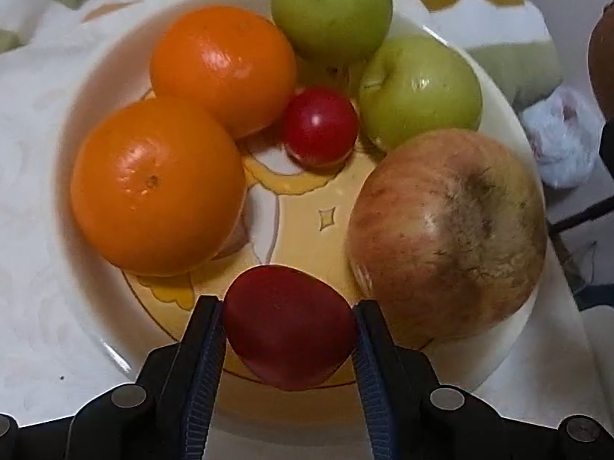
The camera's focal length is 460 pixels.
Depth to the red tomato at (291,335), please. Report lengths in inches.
approximately 4.0 inches
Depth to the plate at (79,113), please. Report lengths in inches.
approximately 6.4 inches
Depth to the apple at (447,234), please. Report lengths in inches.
approximately 4.9 inches
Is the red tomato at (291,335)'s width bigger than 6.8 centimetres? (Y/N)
N
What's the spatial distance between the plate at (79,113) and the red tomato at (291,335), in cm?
approximately 11.8 centimetres
